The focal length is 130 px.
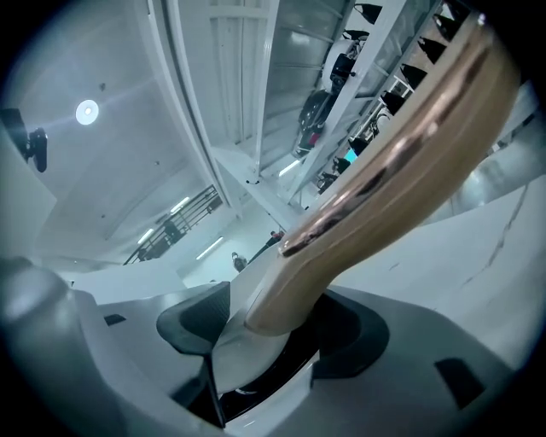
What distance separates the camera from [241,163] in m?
1.445

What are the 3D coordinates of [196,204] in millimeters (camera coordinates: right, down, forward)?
(-2481, -465, 3868)

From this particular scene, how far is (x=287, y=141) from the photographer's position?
4.072ft

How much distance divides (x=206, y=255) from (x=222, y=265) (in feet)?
2.043

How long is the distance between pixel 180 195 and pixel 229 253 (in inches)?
143.61

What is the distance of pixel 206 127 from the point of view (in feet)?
4.026

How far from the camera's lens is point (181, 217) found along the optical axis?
12.050ft

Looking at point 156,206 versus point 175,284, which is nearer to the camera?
point 175,284

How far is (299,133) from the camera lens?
1.268 m

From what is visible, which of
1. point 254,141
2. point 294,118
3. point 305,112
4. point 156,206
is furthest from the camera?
point 156,206

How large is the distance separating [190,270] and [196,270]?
0.228m

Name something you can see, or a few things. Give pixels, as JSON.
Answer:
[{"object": "handle", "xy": [384, 171]}]

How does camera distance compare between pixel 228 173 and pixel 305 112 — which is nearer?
pixel 305 112

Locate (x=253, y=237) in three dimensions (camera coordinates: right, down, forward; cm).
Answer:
(-66.3, 68.9, 456.8)

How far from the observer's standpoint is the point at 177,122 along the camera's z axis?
2705 mm

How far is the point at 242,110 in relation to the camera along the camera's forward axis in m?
1.639

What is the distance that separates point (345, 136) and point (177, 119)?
425.2cm

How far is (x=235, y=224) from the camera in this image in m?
4.584
